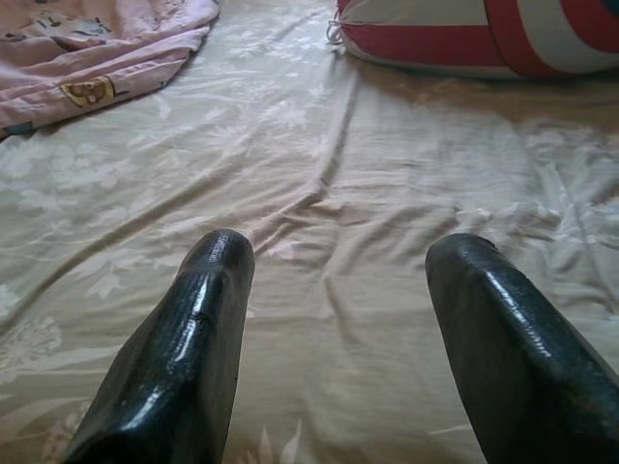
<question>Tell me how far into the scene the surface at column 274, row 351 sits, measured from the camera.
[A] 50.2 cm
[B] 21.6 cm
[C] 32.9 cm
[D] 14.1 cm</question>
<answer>[C] 32.9 cm</answer>
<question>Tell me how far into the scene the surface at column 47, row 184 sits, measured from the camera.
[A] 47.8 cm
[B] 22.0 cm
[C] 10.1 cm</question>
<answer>[A] 47.8 cm</answer>
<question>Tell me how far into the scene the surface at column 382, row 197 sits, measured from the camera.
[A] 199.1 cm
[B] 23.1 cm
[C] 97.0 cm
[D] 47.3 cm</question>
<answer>[D] 47.3 cm</answer>
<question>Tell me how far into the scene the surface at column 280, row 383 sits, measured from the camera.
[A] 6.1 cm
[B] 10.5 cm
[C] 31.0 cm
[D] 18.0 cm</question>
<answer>[C] 31.0 cm</answer>
